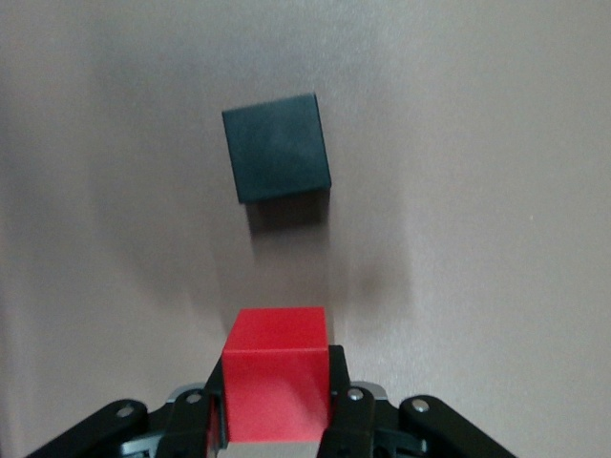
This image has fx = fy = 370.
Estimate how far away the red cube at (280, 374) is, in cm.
12.0
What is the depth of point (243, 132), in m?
0.128
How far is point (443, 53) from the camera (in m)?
0.161
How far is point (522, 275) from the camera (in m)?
0.169
